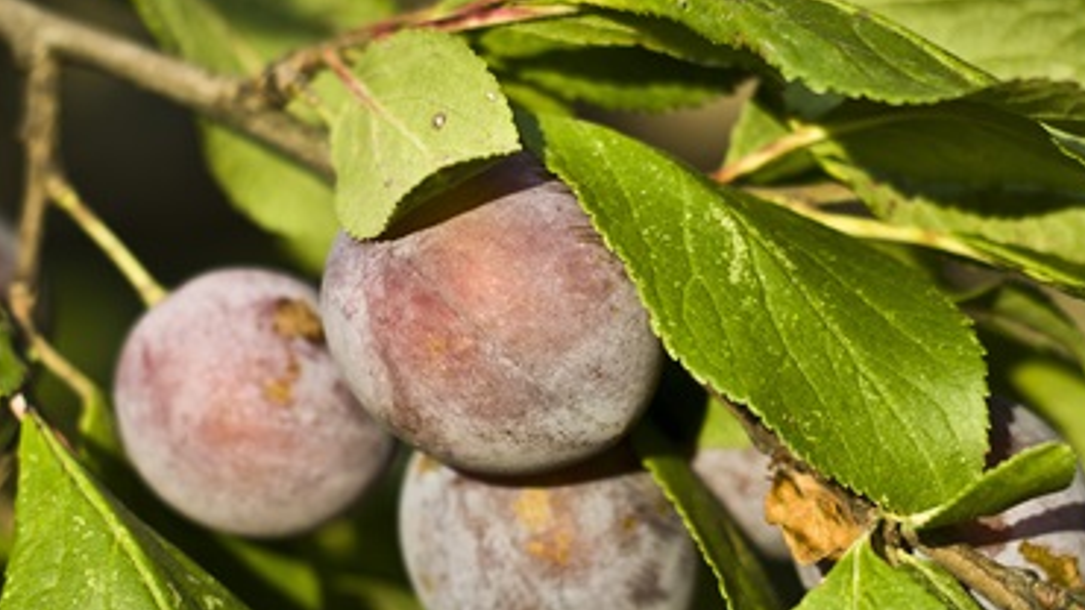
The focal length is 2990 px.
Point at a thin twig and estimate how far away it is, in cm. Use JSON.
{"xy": [36, 174], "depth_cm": 29.8}
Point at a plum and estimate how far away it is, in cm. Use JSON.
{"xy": [494, 326], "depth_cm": 24.9}
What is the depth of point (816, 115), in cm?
27.4
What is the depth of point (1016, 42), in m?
0.28
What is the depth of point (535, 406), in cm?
25.1
